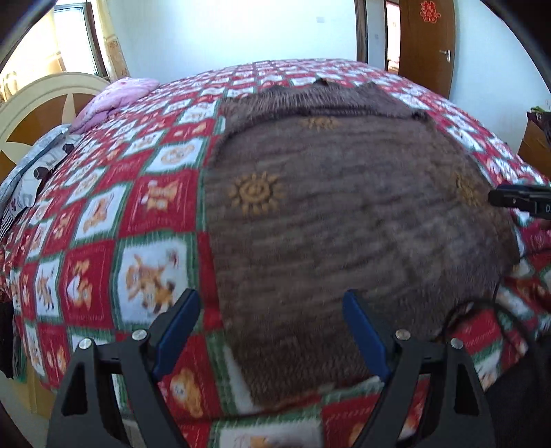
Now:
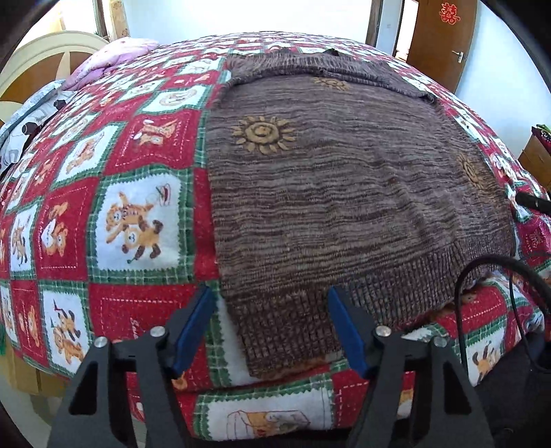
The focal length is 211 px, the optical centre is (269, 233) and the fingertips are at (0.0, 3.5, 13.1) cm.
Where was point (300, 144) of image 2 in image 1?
[289, 200]
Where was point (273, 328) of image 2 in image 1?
[270, 368]
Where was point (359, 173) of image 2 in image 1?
[345, 221]
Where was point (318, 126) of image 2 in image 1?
[306, 178]
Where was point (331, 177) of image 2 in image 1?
[318, 230]
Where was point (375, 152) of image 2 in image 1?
[362, 196]
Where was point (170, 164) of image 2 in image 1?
[176, 229]
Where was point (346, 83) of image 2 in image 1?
[334, 119]
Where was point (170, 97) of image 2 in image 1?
[170, 153]
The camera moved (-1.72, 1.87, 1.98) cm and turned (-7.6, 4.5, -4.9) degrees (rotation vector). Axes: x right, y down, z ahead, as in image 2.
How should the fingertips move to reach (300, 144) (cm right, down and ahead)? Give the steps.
Same point in image 1: (289, 200)
Lens distortion: too large to triangulate
Depth by eye ≈ 15.1 cm
Right of the camera ≈ 2.4 cm
Down from the camera ≈ -6.9 cm
Offset = (right, down, depth) − fingertips = (2.4, -6.9, 15.1) − (0.0, 3.5, 13.1) = (2.4, -10.4, 2.0) cm
Between the fingers? no
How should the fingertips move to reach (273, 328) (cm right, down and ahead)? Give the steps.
Same point in image 1: (270, 368)
Lens distortion: noticeable, but triangulation still works here
With the camera's turn undone = (270, 368) rotated by (7.6, -4.5, 4.9) degrees = (244, 331)
Disparity in x = 244 − 273 = -29 px
Pixels from centre = 244 − 269 = -25 px
Depth = (focal length × move right − pixels from centre × move ahead) ÷ disparity = (211 × (-1.72) − (-25) × 1.98) ÷ (-29) = (-362.92 − (-49.5)) ÷ (-29) = -313.42 ÷ (-29) = 10.8 cm
Right of the camera ≈ 0.2 cm
Down from the camera ≈ 5.2 cm
Offset = (right, down, depth) − fingertips = (0.2, 5.2, 10.8) − (0.0, 3.5, 13.1) = (0.2, 1.7, -2.3) cm
Between the fingers? maybe
